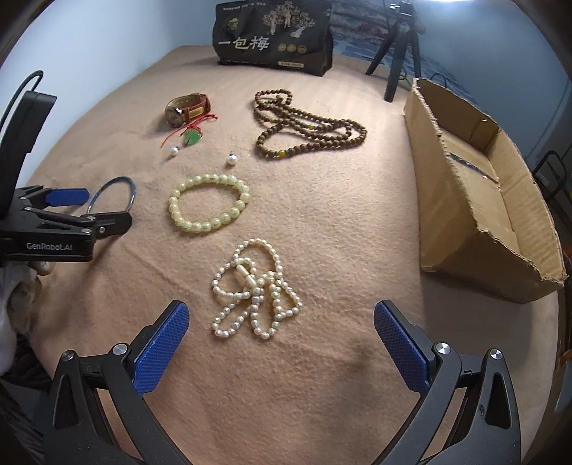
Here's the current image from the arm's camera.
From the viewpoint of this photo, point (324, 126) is 20.7 cm away.
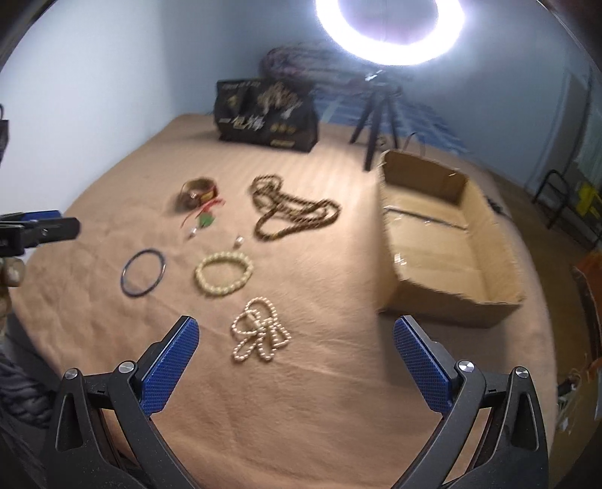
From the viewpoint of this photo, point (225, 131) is 46.9 cm away.
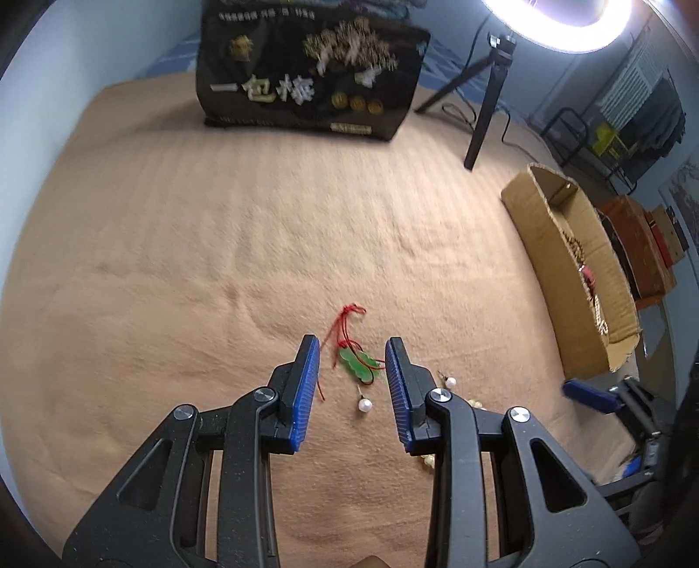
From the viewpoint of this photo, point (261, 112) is 24.3 cm away.
